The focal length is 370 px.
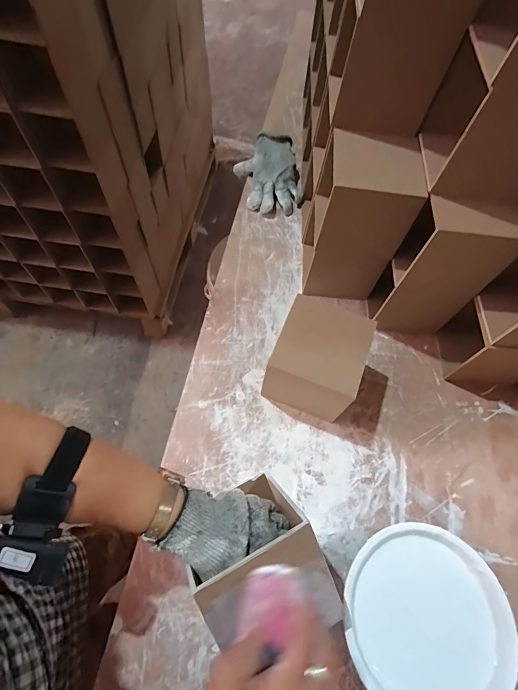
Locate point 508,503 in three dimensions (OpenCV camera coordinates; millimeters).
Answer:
(327, 209, 482)

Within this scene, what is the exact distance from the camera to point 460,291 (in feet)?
1.58

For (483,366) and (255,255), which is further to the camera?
(255,255)

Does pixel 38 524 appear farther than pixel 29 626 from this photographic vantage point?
No

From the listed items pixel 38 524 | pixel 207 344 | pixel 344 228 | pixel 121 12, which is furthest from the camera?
pixel 121 12

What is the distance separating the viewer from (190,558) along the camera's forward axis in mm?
316

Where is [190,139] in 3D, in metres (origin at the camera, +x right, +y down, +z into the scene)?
(-0.250, -0.753, 1.341)

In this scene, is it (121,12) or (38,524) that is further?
(121,12)

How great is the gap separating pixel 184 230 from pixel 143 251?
319mm

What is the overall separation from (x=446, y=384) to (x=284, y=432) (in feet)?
0.85

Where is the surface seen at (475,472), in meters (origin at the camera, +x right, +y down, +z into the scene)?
(0.293, 0.173, 0.498)

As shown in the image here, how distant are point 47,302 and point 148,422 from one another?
53.2 cm

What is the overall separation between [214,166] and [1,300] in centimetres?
100.9

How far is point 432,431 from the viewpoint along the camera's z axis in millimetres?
518

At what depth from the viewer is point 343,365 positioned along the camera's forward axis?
428 mm

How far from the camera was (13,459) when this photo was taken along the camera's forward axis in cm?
27.1

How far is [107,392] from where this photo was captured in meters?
1.24

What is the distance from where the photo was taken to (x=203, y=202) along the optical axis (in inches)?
61.50

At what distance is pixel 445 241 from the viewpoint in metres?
0.41

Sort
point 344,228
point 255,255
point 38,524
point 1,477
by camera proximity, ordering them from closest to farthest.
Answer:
point 1,477 < point 38,524 < point 344,228 < point 255,255

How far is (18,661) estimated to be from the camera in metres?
0.31

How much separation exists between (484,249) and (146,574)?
53.0 centimetres

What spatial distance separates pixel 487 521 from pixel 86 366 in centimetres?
124.4
